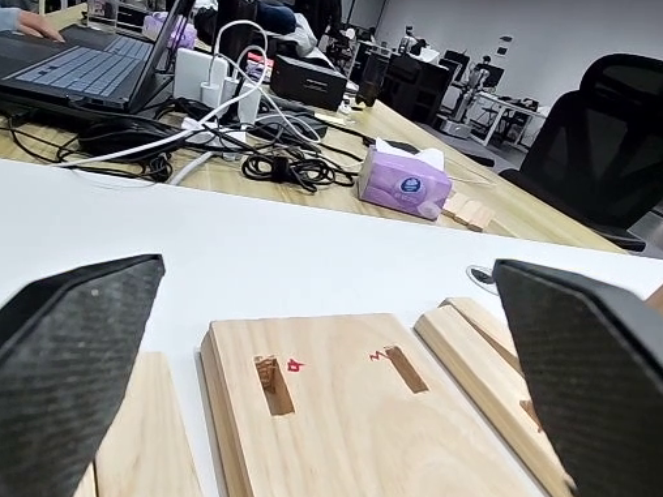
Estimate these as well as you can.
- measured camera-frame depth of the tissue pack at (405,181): 57cm.
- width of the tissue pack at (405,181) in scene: 9cm.
